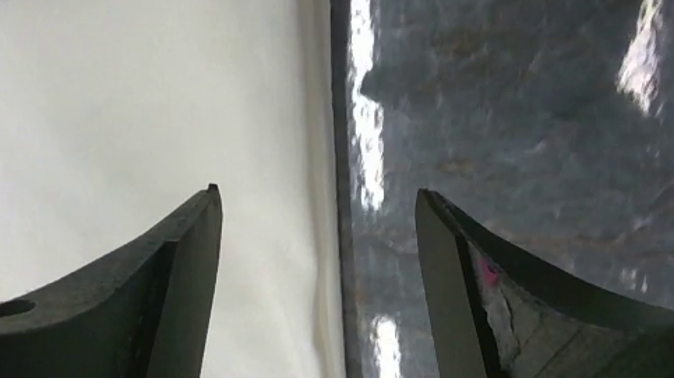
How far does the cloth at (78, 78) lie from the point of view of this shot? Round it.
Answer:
23 cm
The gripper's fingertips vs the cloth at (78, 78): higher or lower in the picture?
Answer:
lower
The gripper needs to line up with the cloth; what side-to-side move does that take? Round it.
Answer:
left by 10 cm
